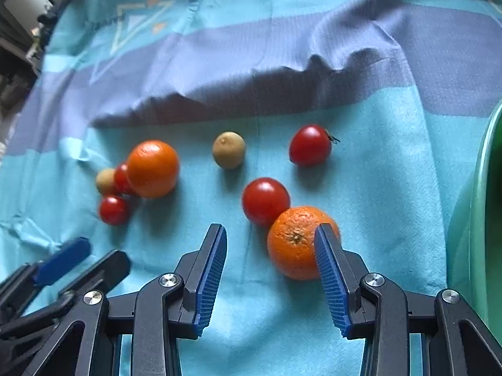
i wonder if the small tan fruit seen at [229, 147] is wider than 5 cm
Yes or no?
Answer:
no
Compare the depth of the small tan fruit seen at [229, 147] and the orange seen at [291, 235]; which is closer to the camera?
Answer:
the orange
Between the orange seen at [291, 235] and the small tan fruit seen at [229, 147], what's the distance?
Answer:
8.2 cm
